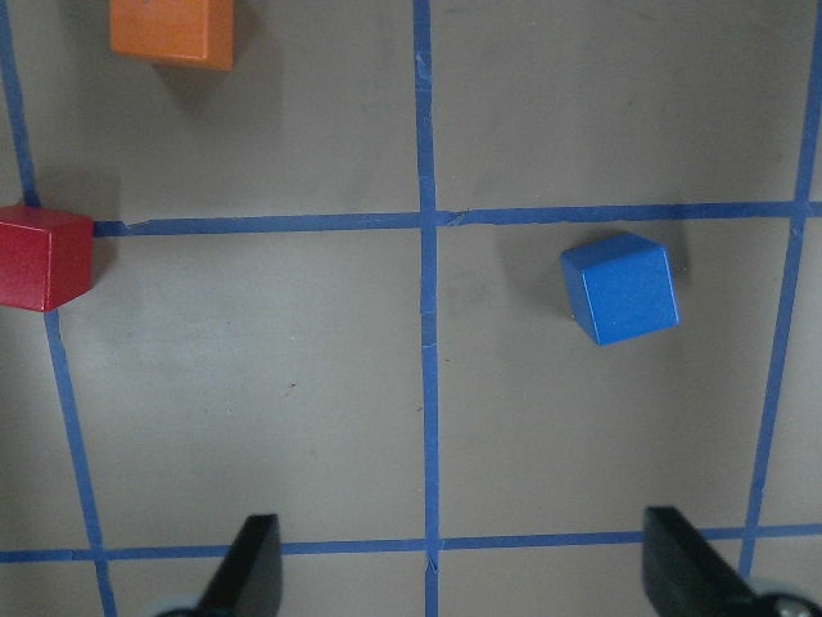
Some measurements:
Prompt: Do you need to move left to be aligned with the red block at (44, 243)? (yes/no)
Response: yes

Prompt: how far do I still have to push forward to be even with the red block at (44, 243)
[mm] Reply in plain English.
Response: Ignoring sideways offset, the red block at (44, 243) is ahead of the fingertips along the approach axis by 175 millimeters.

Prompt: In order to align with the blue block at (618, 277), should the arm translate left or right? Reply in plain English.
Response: In the photo, the blue block at (618, 277) is found to the right of the gripper.

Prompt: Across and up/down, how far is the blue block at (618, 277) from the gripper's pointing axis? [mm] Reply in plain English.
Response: To line the gripper up with the blue block at (618, 277) in its own frame, it should move 102 millimeters to the right and 56 millimeters up.

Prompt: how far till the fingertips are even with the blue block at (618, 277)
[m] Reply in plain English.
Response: The approach-axis offset between the TCP and the blue block at (618, 277) is 0.183 meters.

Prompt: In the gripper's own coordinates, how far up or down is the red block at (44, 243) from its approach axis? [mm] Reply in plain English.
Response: In the gripper's frame, the vertical correction needed to align with the red block at (44, 243) is 74 millimeters up.

